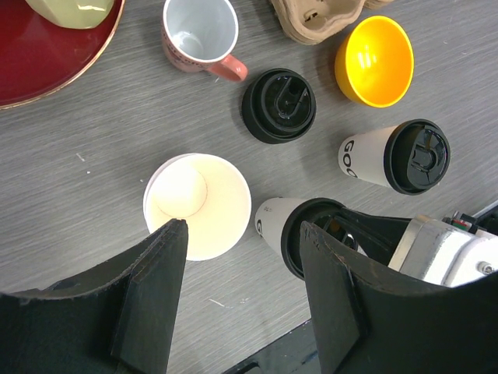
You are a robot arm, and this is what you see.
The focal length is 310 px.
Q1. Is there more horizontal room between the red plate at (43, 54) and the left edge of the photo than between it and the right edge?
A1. no

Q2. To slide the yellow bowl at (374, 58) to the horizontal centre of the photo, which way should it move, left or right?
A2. left

